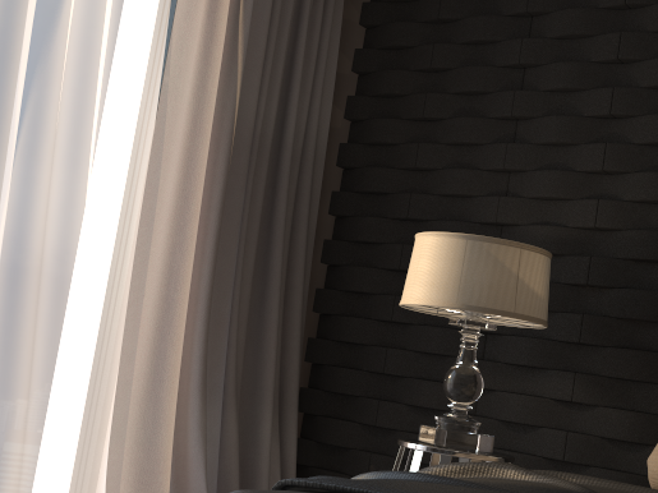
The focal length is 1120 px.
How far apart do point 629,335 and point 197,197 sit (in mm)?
1545

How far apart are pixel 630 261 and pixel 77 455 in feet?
6.31

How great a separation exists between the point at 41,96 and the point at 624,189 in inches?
74.8

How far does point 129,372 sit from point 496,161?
4.90 ft

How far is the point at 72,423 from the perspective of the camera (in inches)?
145

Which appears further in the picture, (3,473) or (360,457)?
(360,457)

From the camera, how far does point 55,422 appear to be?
356cm

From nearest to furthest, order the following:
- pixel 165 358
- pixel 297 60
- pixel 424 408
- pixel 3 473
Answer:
pixel 3 473 < pixel 165 358 < pixel 424 408 < pixel 297 60

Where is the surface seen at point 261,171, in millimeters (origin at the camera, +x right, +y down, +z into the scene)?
(-253, -283, 4307)

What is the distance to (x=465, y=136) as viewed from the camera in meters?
4.19

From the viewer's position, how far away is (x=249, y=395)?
4258mm

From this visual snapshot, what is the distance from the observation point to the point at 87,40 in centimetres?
356

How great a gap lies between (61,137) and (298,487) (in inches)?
73.6

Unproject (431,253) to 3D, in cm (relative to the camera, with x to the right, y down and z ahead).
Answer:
(31, 2, 335)

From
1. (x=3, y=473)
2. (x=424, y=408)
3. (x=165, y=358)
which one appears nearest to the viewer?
(x=3, y=473)

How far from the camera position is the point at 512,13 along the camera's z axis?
4170 mm

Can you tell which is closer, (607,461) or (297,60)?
(607,461)

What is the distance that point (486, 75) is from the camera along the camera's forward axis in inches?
165

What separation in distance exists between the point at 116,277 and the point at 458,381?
1179 millimetres

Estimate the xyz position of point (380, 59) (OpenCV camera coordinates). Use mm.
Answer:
(211, -759, 4562)

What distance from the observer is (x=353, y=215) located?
14.8 ft

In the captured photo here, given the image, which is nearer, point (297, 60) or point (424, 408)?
point (424, 408)

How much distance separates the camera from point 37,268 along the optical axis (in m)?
3.43
